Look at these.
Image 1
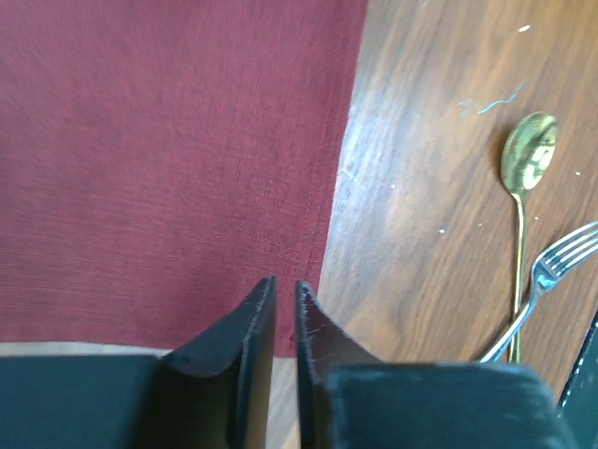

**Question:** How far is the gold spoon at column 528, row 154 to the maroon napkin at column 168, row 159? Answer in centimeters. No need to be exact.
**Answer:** approximately 23 cm

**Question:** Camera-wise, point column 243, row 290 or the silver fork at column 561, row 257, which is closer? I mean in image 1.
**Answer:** point column 243, row 290

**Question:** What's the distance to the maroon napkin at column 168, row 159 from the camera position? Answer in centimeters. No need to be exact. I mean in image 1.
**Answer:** approximately 20 cm

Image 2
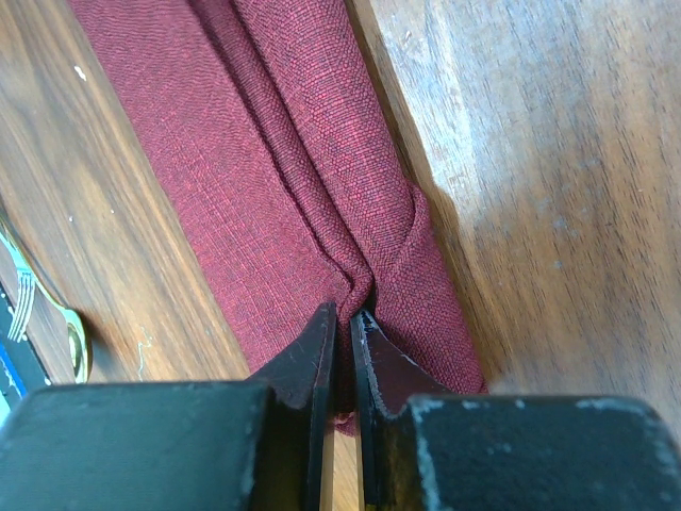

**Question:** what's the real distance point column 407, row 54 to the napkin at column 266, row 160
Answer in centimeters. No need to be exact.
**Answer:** approximately 5 cm

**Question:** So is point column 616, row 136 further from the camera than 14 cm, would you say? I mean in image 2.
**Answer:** no

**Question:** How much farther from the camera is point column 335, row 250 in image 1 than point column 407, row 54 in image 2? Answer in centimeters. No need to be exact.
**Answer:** 11 cm

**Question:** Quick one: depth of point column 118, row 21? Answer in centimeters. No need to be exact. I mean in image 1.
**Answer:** approximately 18 cm

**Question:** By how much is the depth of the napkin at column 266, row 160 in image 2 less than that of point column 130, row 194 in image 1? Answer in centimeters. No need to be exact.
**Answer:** 6 cm

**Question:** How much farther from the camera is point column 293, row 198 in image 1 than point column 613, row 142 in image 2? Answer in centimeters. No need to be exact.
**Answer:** 11 cm

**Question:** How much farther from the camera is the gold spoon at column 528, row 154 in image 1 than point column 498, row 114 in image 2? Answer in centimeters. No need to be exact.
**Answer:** 13 cm

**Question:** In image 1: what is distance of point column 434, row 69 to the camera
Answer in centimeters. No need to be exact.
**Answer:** approximately 23 cm

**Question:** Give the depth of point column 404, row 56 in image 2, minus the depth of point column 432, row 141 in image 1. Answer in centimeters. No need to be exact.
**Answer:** -12 cm

